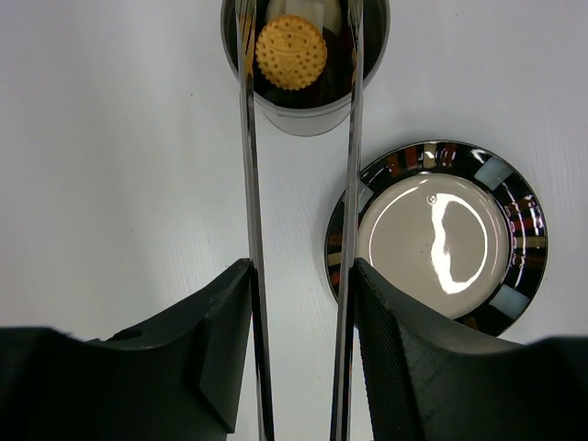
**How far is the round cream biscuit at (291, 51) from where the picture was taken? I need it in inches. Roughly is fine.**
Around 9 in.

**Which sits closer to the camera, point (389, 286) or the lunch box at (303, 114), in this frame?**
Point (389, 286).

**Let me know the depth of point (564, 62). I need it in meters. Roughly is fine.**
Around 0.36 m.

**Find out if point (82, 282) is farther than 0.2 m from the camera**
Yes.

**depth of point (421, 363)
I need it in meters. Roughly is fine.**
Around 0.06 m.

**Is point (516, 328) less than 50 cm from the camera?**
Yes.

